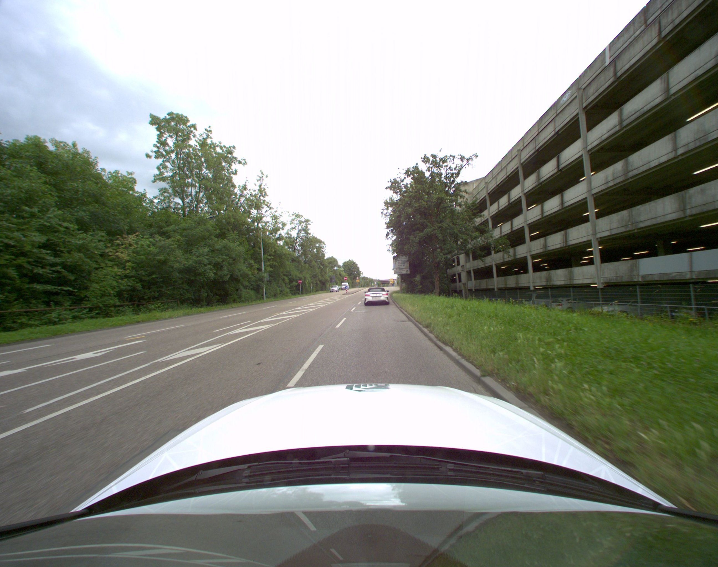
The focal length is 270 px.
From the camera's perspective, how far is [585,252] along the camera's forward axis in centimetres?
2438

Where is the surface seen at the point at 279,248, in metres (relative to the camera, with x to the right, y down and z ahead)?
(-12.42, -4.84, 39.24)

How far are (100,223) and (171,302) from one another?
6281mm

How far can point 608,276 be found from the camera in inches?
661

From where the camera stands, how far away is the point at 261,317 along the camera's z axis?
570 inches

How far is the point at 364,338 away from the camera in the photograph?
7.53 meters

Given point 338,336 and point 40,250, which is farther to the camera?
point 40,250

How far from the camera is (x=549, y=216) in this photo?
22.1 meters

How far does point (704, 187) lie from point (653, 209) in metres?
2.22

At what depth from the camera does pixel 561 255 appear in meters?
24.6

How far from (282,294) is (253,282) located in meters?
8.77

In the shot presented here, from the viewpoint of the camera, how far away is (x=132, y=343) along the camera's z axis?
8174 mm

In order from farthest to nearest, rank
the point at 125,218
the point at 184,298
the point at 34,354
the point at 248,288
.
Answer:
1. the point at 248,288
2. the point at 184,298
3. the point at 125,218
4. the point at 34,354

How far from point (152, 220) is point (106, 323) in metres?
12.2

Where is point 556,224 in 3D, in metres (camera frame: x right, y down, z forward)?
(17.69, -5.20, 24.76)

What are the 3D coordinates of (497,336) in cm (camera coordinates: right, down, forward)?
(277, 112, 559)

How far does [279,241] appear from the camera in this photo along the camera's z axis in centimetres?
3986

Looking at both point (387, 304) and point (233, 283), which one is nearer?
point (387, 304)

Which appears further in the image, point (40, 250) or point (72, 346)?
point (40, 250)

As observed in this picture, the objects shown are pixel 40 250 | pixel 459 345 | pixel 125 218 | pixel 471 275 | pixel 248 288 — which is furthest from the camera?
pixel 471 275

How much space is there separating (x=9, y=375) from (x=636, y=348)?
11141 millimetres

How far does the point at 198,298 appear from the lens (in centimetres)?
2220

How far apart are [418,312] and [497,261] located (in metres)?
25.5
